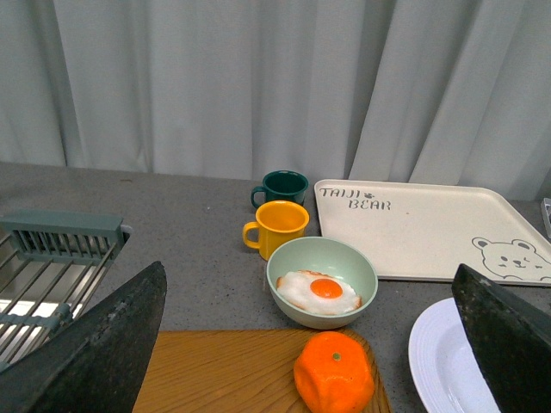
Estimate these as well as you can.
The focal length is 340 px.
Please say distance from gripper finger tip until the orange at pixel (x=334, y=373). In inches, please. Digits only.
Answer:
9.3
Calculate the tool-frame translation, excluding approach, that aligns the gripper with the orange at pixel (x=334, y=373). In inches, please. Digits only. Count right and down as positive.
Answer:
[1.7, 8.1]
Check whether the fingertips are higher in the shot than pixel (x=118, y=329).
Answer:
yes
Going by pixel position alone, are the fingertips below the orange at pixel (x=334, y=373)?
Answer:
no
